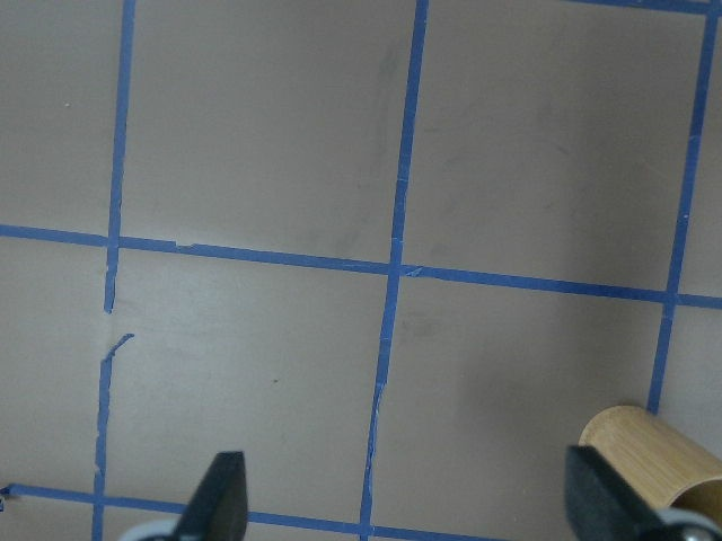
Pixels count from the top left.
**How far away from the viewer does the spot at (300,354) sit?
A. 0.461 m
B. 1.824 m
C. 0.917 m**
A

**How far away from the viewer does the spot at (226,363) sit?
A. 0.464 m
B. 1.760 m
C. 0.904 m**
A

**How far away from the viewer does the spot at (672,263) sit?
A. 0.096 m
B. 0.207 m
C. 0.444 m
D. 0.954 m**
C

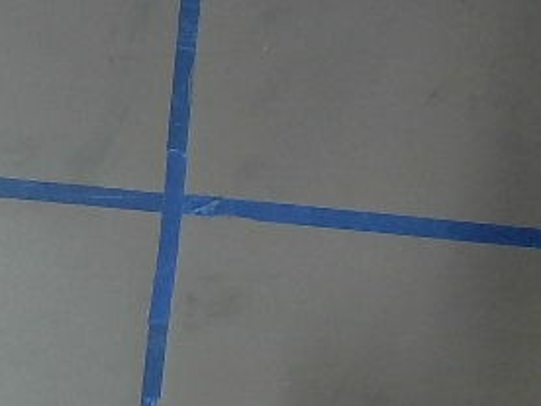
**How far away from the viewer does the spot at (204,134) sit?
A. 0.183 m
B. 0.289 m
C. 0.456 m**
C

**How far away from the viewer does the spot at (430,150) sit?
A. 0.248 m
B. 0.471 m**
B

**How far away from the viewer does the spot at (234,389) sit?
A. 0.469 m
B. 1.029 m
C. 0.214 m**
A

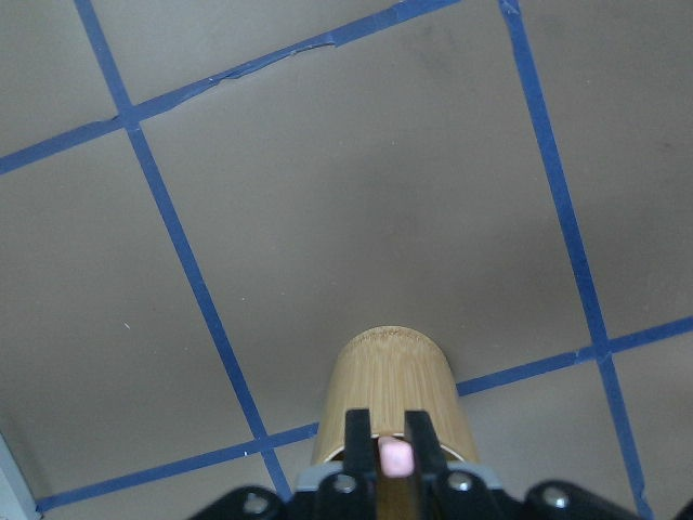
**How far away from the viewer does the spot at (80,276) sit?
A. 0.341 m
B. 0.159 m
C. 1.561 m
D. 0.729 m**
A

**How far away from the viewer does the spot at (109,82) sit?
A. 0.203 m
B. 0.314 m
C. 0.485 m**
B

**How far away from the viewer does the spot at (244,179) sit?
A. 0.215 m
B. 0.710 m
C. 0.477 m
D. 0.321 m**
D

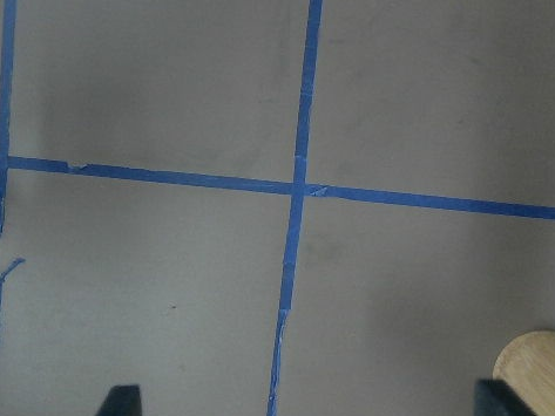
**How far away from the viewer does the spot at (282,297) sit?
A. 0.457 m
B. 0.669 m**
A

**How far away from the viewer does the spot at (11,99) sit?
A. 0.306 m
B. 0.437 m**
B

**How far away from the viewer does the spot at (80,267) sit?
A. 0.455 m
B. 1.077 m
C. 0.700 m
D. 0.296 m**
A

